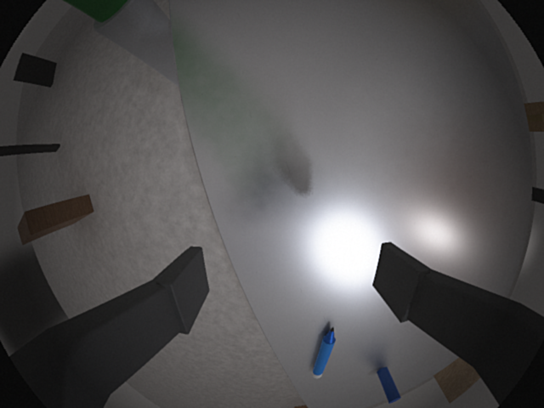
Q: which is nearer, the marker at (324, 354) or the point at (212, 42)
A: point at (212, 42)
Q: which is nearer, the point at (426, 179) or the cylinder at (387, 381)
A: point at (426, 179)
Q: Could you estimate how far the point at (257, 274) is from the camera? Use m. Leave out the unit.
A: 0.164
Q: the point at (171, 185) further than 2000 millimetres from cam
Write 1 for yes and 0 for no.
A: 0
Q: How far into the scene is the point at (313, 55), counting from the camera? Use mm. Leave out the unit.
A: 124
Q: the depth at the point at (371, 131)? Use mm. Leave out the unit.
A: 136
